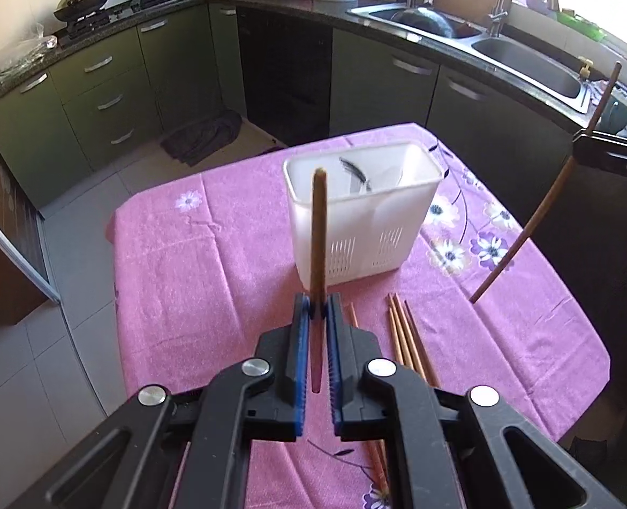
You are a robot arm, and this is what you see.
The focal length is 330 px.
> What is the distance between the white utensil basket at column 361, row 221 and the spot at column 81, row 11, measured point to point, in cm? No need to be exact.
About 174 cm.
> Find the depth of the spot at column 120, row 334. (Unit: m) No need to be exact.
Depth: 0.35 m.
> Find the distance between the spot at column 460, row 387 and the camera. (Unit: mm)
Approximately 322 mm.
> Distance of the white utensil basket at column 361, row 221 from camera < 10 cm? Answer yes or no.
no
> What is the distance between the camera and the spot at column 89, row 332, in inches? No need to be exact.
Looks like 42 in.
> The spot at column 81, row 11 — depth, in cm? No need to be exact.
Roughly 95 cm.
